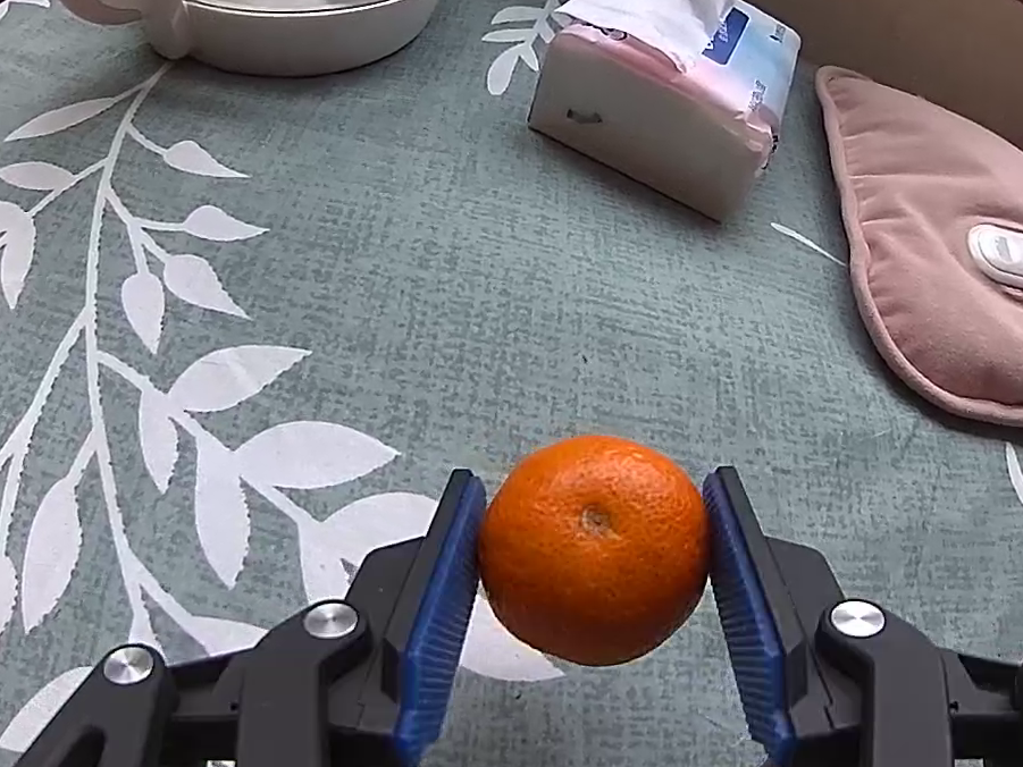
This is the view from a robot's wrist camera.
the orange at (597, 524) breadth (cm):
3.7
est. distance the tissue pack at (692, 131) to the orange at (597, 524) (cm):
18.3
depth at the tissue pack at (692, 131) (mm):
253
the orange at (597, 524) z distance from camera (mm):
103
